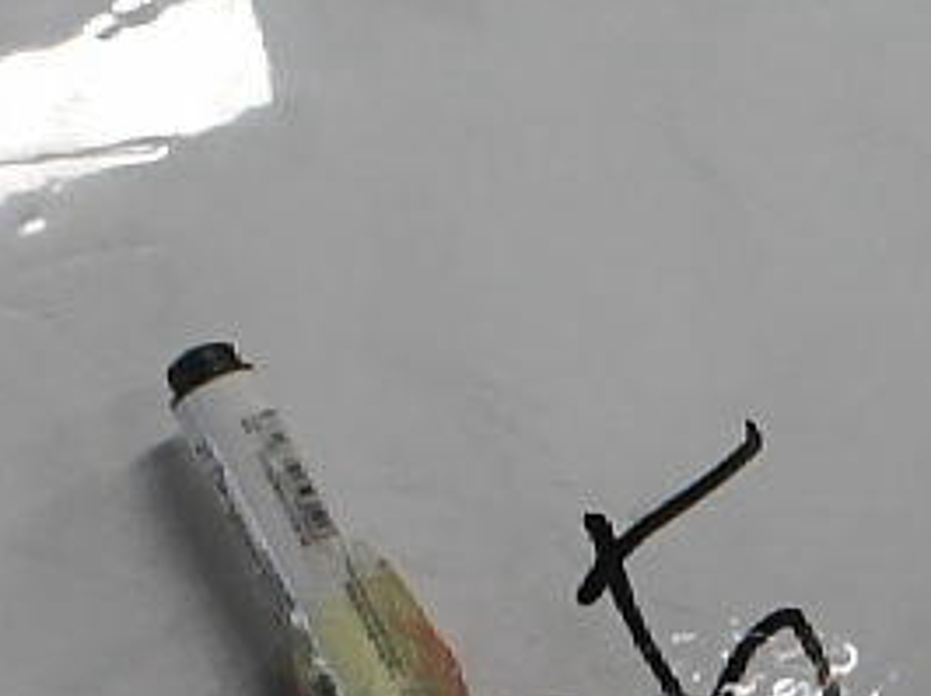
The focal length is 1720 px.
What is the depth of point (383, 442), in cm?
32.4
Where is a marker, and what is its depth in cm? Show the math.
Pixel: (320, 620)
Opposite edges: (280, 622), (387, 562)
Size in the image = sqrt((387 - 280)^2 + (622 - 562)^2) = 123 px
True size: about 2.1 cm
Distance from the camera = focal length * true size / size in the image = 1720 * 2.1 / 123 = 29.4 cm
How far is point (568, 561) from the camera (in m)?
0.334
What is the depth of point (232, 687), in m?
0.295
